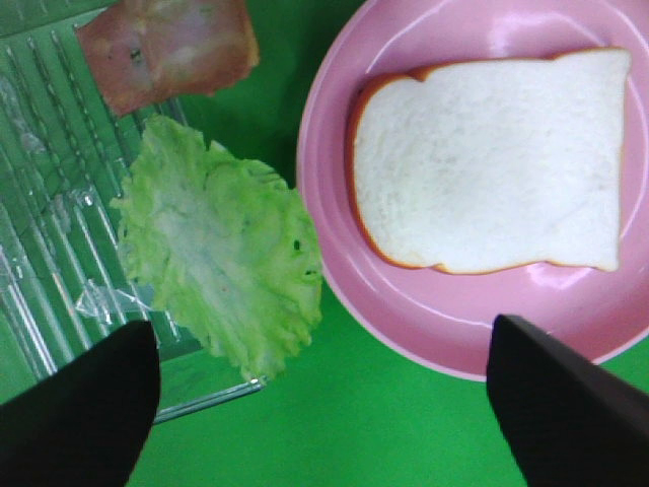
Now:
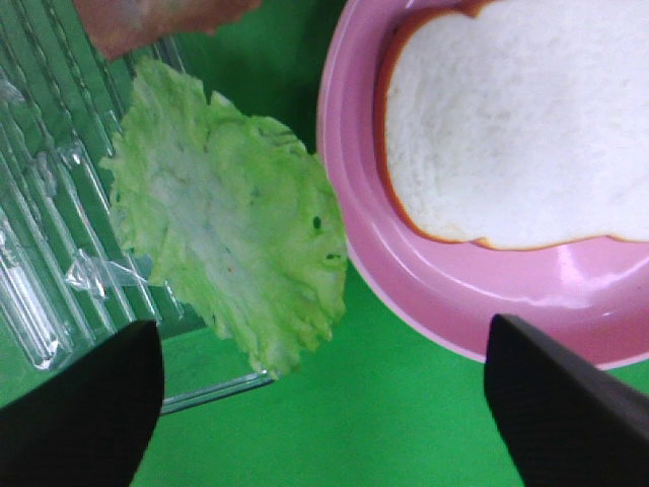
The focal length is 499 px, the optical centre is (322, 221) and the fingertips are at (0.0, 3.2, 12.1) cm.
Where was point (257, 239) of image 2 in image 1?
[247, 261]
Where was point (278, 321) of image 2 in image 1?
[265, 331]
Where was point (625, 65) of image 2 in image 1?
[547, 118]
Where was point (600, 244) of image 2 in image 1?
[540, 268]
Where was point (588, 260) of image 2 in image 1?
[531, 283]
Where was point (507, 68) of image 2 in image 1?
[452, 122]
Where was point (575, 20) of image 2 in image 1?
[504, 83]
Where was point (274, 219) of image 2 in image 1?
[261, 243]
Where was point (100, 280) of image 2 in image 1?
[107, 307]
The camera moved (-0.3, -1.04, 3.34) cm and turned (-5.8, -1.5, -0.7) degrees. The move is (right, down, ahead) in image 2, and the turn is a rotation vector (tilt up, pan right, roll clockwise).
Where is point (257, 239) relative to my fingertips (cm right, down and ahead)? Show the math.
Same point in image 1: (247, 261)
Lens distortion: small
Corrected for the turn = (247, 261) rotated by (5.8, 1.5, 0.7) degrees = (260, 210)
Parallax in y = 210 - 239 = -29 px
Pixels from centre = 210 - 221 = -11 px
Depth = (focal length * move down - pixels from centre * move ahead) / parallax = (499 * (-1.04) - (-11) * 3.34) / (-29) = (-518.96 - (-36.74)) / (-29) = -482.22 / (-29) = 16.6 cm
Right of the camera = (x - centre x) * depth / focal length = (257 - 322) * 16.6 / 499 = -2.2 cm
Down from the camera = (y - centre y) * depth / focal length = (239 - 221) * 16.6 / 499 = 0.6 cm
From the fingertips = (right, down, depth) - fingertips = (-2.2, 0.6, 16.6) - (0.0, 3.2, 12.1) = (-2.2, -2.6, 4.5) cm
If I closed now, would that point be between the fingertips? no
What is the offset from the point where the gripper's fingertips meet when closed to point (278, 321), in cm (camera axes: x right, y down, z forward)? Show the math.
Same point in image 1: (265, 331)
Lens distortion: small
Corrected for the turn = (265, 331) rotated by (5.8, 1.5, 0.7) degrees = (278, 278)
Parallax in y = 278 - 321 = -43 px
Pixels from centre = 278 - 221 = 57 px
Depth = (focal length * move down - pixels from centre * move ahead) / parallax = (499 * (-1.04) - 57 * 3.34) / (-43) = (-518.96 - 190.38) / (-43) = -709.34 / (-43) = 16.5 cm
Right of the camera = (x - centre x) * depth / focal length = (278 - 322) * 16.5 / 499 = -1.5 cm
Down from the camera = (y - centre y) * depth / focal length = (321 - 221) * 16.5 / 499 = 3.3 cm
From the fingertips = (right, down, depth) - fingertips = (-1.5, 3.3, 16.5) - (0.0, 3.2, 12.1) = (-1.5, 0.1, 4.4) cm
If I closed now, would that point be between the fingertips? no
